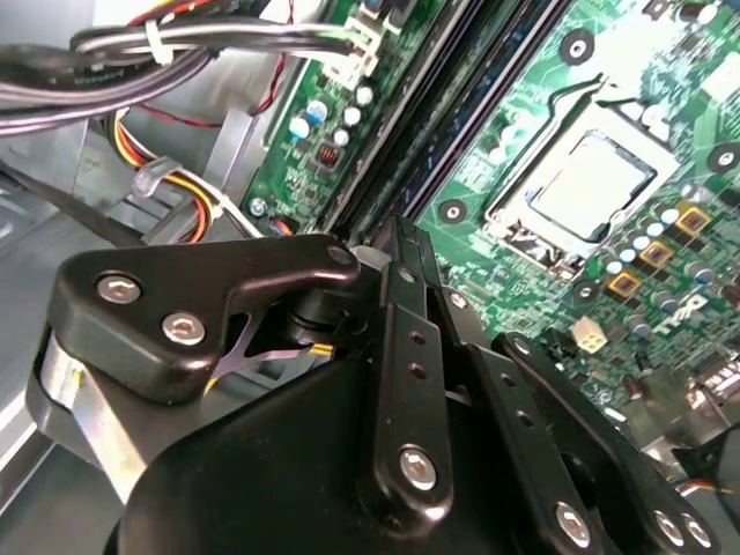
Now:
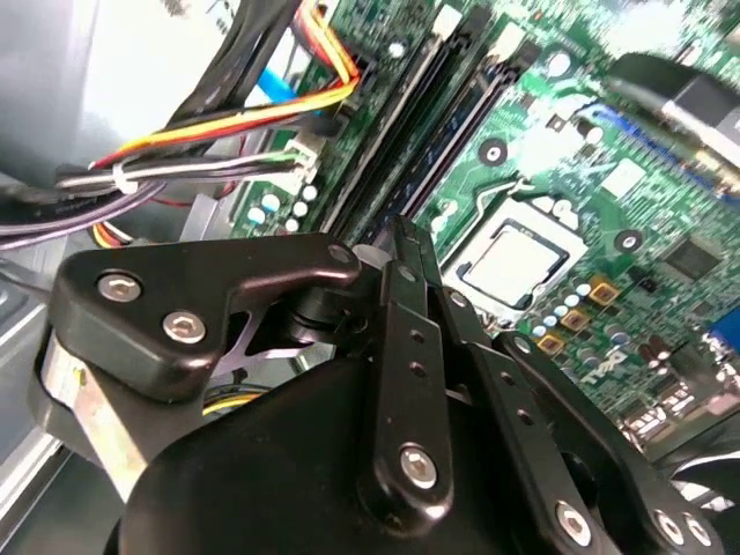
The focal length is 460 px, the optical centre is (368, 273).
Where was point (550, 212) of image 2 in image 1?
[639, 120]
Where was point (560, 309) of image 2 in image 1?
[640, 240]
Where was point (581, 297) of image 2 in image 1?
[665, 226]
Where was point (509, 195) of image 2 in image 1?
[592, 101]
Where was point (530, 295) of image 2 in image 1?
[606, 224]
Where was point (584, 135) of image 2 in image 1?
[688, 21]
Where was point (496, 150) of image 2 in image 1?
[581, 45]
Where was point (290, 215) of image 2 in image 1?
[339, 127]
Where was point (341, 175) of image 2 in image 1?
[399, 78]
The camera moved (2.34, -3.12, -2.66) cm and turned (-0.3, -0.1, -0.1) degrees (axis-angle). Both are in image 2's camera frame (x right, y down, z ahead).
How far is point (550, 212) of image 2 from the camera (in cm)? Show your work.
In image 1: (639, 120)
Lens distortion: small
With the camera's turn undone = (639, 120) rotated by (0.3, 0.1, 0.1) degrees = (641, 118)
Parallax in y = 118 - 212 = -94 px
Pixels from centre = 118 - 273 = -155 px
Depth = (focal length * move down - pixels from centre * move ahead) / parallax = (460 * (-3.12) - (-155) * (-2.66)) / (-94) = (-1435.2 - 412.3) / (-94) = -1847.5 / (-94) = 19.7 cm
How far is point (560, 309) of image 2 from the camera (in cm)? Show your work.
In image 1: (640, 240)
Lens distortion: small
With the camera's turn undone = (640, 240) rotated by (0.3, 0.1, 0.1) degrees = (641, 238)
Parallax in x = 641 - 560 = 81 px
Pixels from centre = 641 - 368 = 273 px
Depth = (focal length * move right - pixels from centre * move ahead) / parallax = (460 * 2.34 - 273 * (-2.66)) / 81 = (1076.4 - (-726.18)) / 81 = 1802.58 / 81 = 22.3 cm
